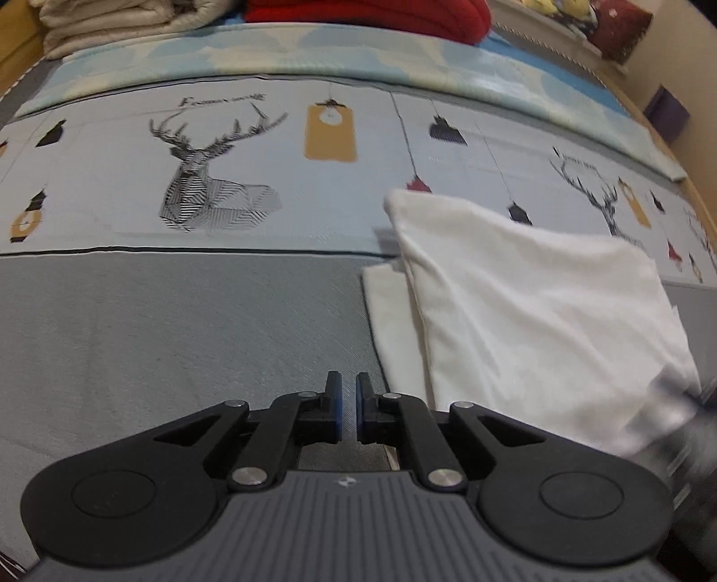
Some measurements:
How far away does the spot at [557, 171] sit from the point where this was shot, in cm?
44.5 centimetres.
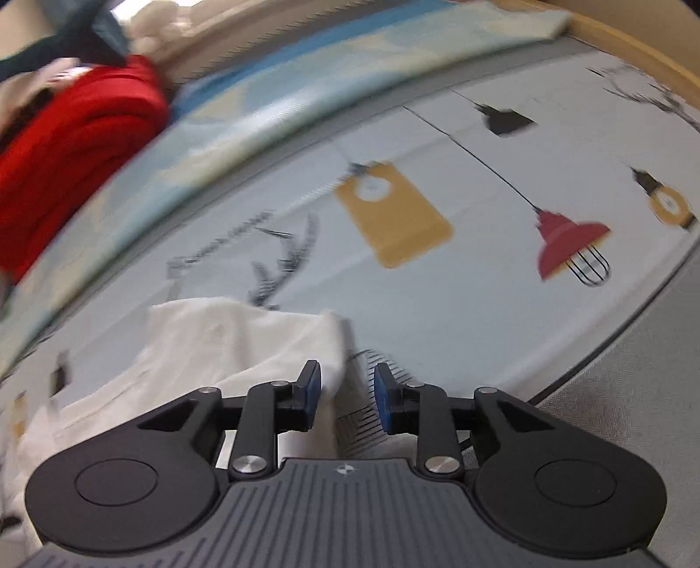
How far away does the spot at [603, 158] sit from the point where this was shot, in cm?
21.9 centimetres.
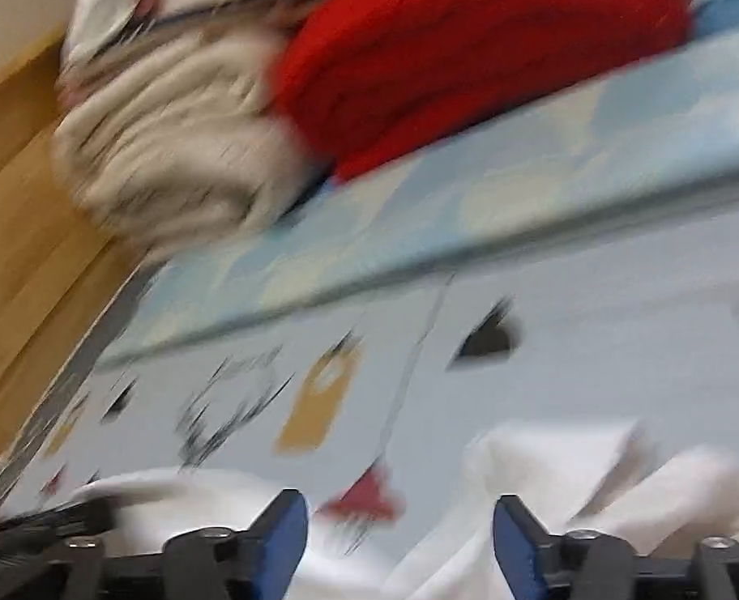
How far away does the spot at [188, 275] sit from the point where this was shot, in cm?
108.8 centimetres.
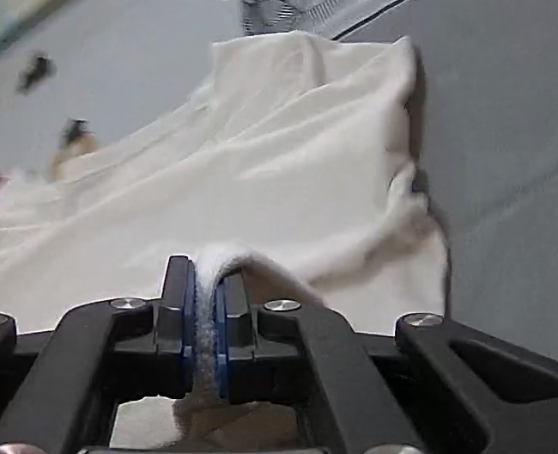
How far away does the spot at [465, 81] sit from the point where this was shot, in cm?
42.0 centimetres.
